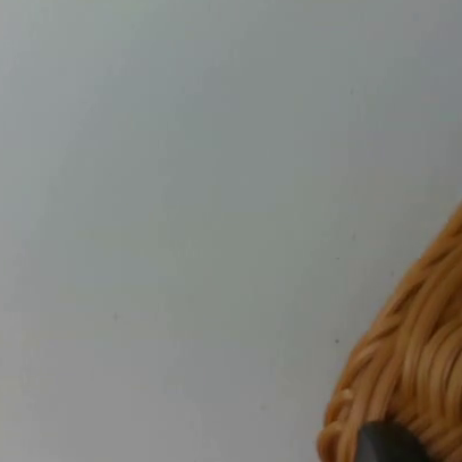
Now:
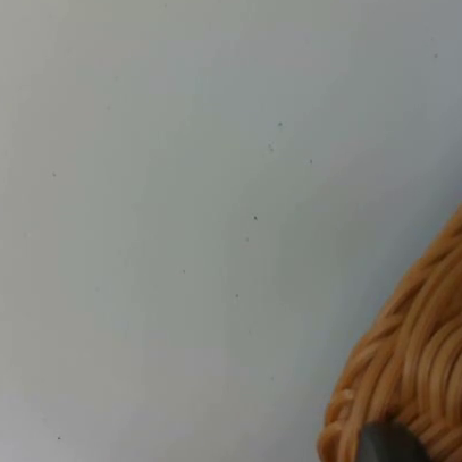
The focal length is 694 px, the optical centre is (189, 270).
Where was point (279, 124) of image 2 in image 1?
[355, 242]
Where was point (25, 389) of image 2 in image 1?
out of view
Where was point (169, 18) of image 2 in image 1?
[227, 149]
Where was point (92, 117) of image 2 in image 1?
[154, 256]
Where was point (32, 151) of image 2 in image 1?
[94, 298]
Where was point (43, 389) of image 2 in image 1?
out of view
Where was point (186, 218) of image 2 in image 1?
[263, 352]
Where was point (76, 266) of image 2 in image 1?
[147, 416]
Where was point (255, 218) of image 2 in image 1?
[341, 345]
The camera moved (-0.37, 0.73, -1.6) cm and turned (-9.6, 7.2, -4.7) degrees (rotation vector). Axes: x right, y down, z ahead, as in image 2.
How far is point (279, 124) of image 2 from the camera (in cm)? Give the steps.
Match in image 1: (355, 242)
Lens distortion: small
With the camera's turn undone = (355, 242) rotated by (9.6, -7.2, 4.7) degrees = (274, 136)
Parallax in y = 136 - 124 = 12 px
Pixels from centre = 136 - 270 = -134 px
Depth = (focal length × move down - pixels from centre × move ahead) / parallax = (694 × 0.73 - (-134) × (-1.6)) / 12 = (506.62 - 214.4) / 12 = 292.22 / 12 = 24.4 cm
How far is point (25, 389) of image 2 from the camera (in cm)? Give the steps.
Match in image 1: out of view, so can't triangulate
Depth by eye ≈ 20.4 cm
